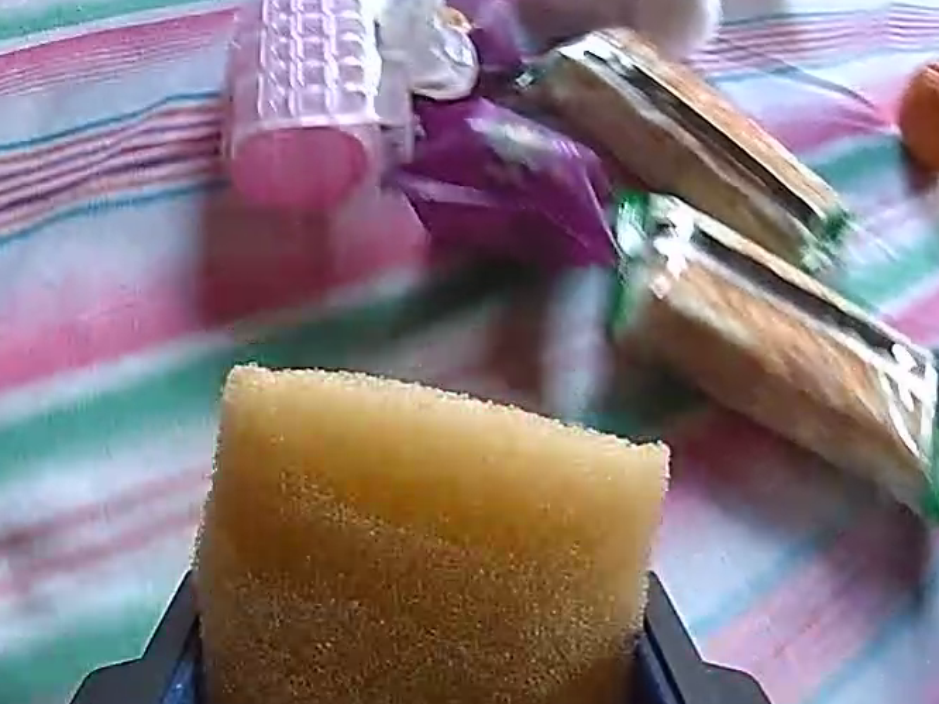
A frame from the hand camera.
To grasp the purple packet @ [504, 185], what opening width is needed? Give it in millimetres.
47 millimetres
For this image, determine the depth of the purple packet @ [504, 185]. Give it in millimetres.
191 millimetres
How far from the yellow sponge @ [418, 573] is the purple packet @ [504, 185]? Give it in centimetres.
12.0 centimetres
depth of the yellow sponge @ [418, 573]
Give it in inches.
3.6 inches
